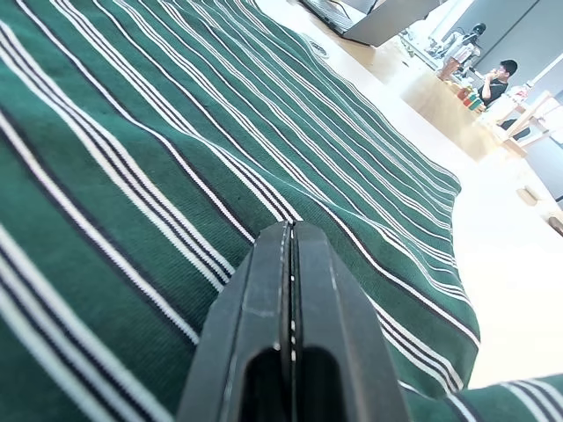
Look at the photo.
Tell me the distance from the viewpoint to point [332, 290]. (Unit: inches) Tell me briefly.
2.5 inches from the camera.
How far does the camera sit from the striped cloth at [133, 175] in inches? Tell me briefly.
That's 3.7 inches.
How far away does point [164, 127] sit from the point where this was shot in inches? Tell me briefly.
It's about 4.4 inches away.
